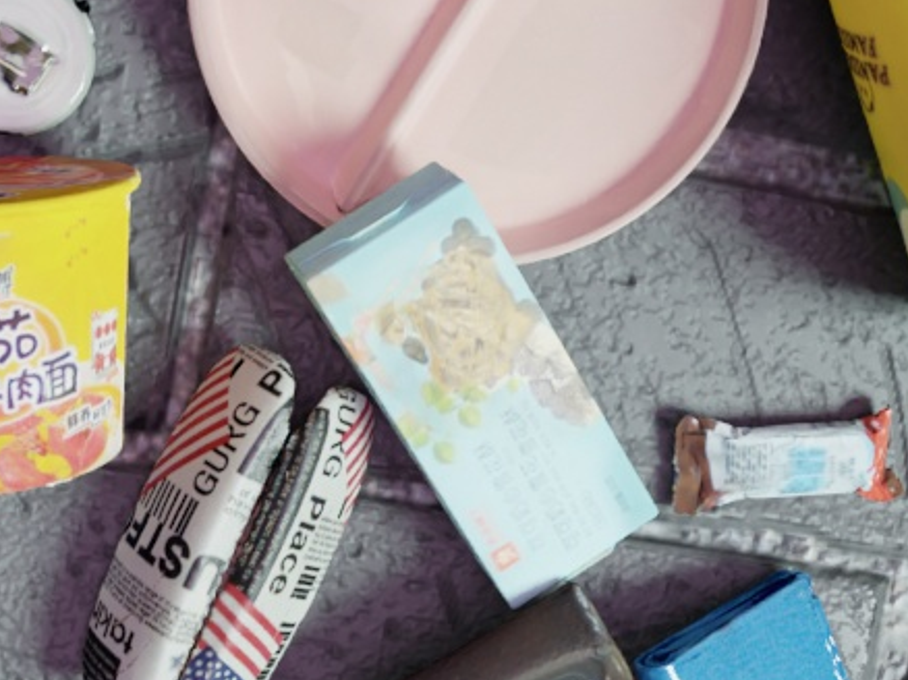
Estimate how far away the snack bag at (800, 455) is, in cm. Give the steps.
Edge pixels: (673, 465), (888, 456)
Real span ~ 9.4 cm
Span in the image = sqrt((888 - 673)**2 + (465 - 456)**2) = 215 px
Focal length ~ 1900 px
Depth = focal length * real span / span in the image = 1900 * 9.4 / 215 = 83.1 cm
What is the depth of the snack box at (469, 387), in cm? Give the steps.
Edge pixels: (365, 203), (593, 564)
Real span ~ 17.4 cm
Span in the image = sqrt((593 - 365)**2 + (564 - 203)**2) = 427 px
Depth = focal length * real span / span in the image = 1900 * 17.4 / 427 = 77.4 cm
